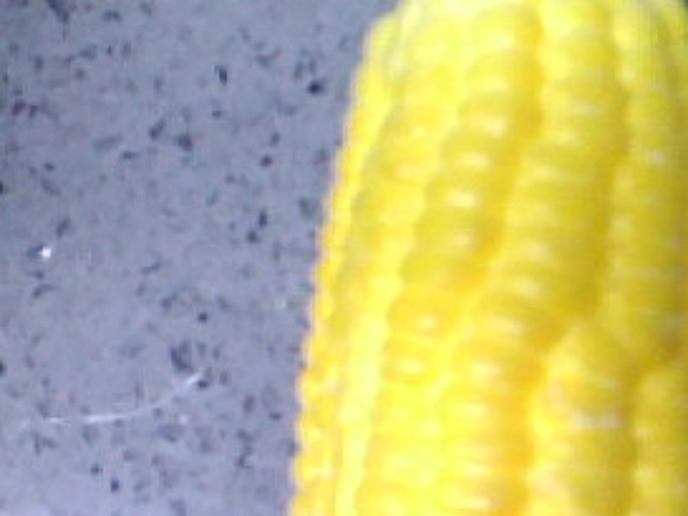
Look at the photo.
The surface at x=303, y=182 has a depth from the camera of 16.5 centimetres.
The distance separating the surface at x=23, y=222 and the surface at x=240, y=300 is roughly 3.2 centimetres.
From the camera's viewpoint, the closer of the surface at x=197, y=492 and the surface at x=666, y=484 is the surface at x=666, y=484.
